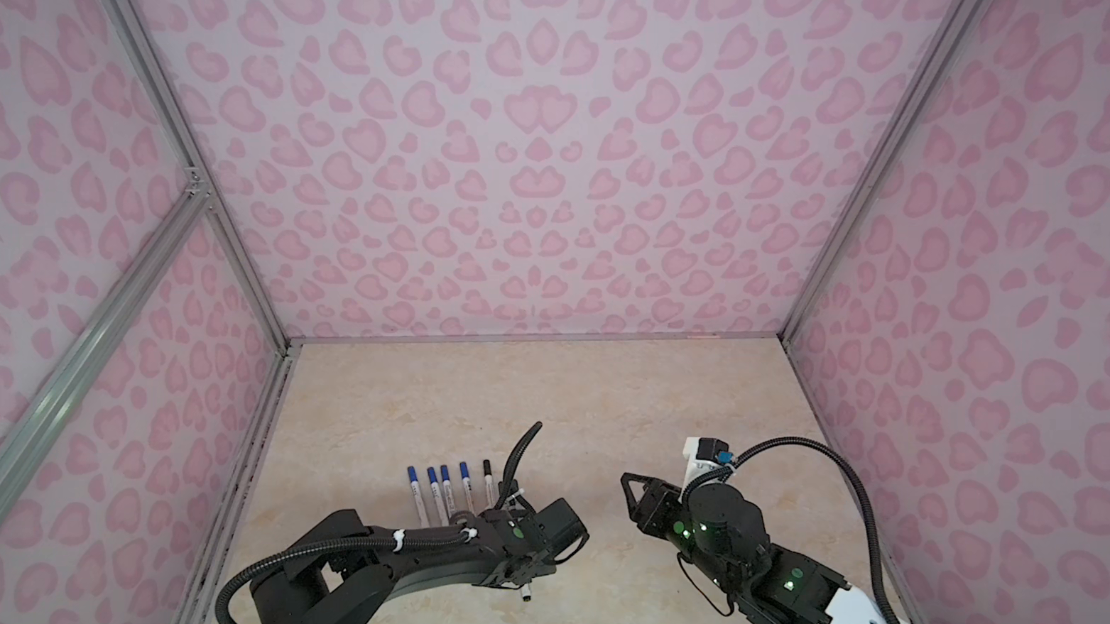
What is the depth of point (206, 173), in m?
0.933
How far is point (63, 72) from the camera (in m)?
0.681
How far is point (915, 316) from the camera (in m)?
0.899
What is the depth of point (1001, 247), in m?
0.744
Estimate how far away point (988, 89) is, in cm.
75.6
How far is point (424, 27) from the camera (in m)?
0.797
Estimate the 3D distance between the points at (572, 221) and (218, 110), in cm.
63.8
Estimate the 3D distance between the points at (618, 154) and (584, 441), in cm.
53.5
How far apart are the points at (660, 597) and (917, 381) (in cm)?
56.6
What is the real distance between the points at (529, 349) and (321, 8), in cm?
72.1
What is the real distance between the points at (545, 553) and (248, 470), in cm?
66.1
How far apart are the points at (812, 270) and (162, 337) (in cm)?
124.7
